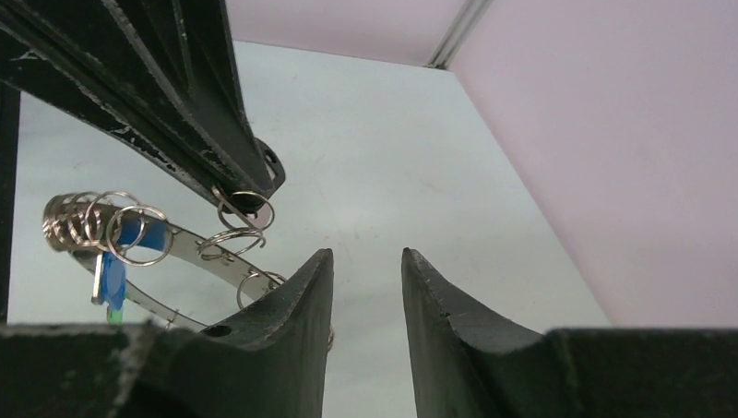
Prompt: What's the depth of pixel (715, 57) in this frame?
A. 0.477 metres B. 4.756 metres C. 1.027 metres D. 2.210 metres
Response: A

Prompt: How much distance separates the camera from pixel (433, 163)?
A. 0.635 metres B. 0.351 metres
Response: A

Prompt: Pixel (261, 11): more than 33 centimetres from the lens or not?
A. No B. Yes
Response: B

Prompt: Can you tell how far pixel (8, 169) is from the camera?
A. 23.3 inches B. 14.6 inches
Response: B

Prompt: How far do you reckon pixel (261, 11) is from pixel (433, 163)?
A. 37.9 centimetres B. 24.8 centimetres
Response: A

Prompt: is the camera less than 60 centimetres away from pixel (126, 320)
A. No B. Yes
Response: B

